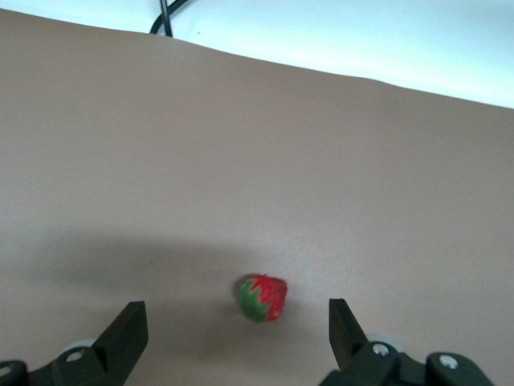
Q: Can you estimate how wide the strawberry actually is in millimetres?
A: To fit around the strawberry, the fingers should spread 32 millimeters.
